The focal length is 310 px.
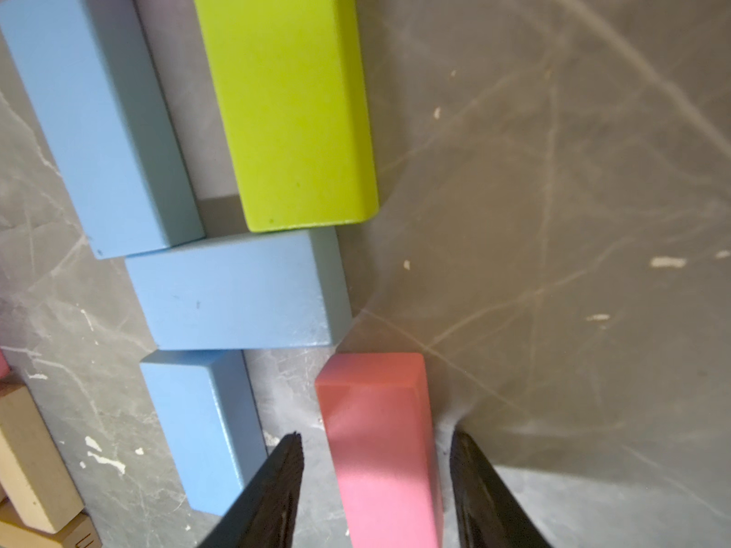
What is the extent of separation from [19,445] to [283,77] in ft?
0.669

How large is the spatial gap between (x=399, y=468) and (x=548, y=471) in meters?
0.045

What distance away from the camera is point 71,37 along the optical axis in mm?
75

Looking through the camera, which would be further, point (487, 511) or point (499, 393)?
point (499, 393)

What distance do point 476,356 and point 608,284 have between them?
35 mm

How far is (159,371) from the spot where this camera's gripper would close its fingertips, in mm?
73

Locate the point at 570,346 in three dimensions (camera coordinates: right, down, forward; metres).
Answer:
(0.053, 0.017, 0.078)

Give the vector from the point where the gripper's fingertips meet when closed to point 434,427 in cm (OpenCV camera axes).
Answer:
(2.0, -0.6, 0.1)

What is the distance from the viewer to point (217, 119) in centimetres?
8.7

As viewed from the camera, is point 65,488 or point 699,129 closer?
point 699,129

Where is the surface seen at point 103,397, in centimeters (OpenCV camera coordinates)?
(-11.5, 5.1, 13.7)

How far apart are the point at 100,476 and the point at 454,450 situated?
0.594ft

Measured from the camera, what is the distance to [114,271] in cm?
11.3

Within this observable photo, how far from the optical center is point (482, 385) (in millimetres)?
88

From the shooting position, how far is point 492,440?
0.092m

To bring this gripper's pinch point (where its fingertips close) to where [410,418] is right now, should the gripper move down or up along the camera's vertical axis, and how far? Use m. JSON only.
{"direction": "up", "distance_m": 0.017}

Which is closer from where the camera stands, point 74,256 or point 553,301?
point 553,301

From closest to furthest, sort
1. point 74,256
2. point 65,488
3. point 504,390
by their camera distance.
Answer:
1. point 504,390
2. point 74,256
3. point 65,488

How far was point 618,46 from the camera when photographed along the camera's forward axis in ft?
0.196

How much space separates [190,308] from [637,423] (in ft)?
0.409

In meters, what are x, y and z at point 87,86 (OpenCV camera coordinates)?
(-0.070, -0.044, 0.078)

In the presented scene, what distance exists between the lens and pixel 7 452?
0.480 feet

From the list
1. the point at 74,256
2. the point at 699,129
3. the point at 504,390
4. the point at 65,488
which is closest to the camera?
the point at 699,129

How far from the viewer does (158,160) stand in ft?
0.283

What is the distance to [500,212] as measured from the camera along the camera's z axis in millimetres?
74

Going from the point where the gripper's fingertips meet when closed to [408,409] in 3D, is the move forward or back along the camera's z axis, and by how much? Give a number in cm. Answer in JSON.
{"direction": "back", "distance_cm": 1.7}
